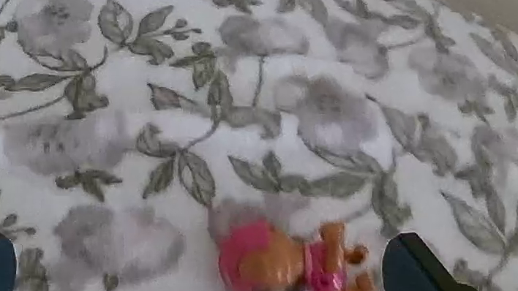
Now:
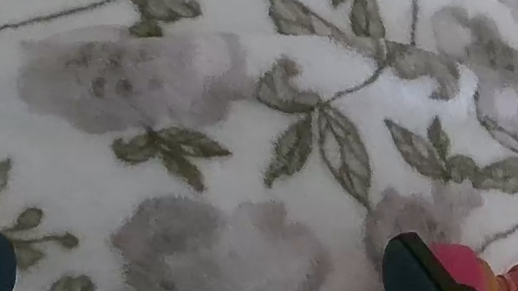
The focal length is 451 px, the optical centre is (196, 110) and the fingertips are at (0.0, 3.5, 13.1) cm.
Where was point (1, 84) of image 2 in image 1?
out of view
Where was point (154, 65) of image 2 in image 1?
[75, 133]
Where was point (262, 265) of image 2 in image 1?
[140, 243]
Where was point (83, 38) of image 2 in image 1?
[39, 122]
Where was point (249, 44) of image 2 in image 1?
[129, 118]
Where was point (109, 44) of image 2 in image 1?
[52, 123]
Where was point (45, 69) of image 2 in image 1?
[18, 140]
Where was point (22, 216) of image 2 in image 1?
[6, 219]
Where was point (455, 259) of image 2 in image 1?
[263, 236]
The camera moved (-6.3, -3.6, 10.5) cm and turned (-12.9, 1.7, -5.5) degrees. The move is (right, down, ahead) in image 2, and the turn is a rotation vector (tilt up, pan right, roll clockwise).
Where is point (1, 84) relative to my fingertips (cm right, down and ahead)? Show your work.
Match in image 1: out of view, so can't triangulate
Depth ≈ 13.8 cm
Right of the camera ≈ -6.4 cm
Down from the camera ≈ -0.8 cm
Offset = (right, down, depth) - fingertips = (-6.4, -0.8, 13.8) - (0.0, 3.5, 13.1) = (-6.4, -4.3, 0.7) cm
Between the fingers? no
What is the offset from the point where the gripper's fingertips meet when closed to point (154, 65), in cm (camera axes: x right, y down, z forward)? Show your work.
Match in image 1: (75, 133)
Lens distortion: too large to triangulate
Depth ≈ 14.5 cm
Right of the camera = (x - centre x) * depth / focal length = (154 - 196) * 14.5 / 451 = -1.4 cm
Down from the camera = (y - centre y) * depth / focal length = (65 - 110) * 14.5 / 451 = -1.4 cm
Offset = (right, down, depth) - fingertips = (-1.4, -1.4, 14.5) - (0.0, 3.5, 13.1) = (-1.4, -4.9, 1.4) cm
Between the fingers? no
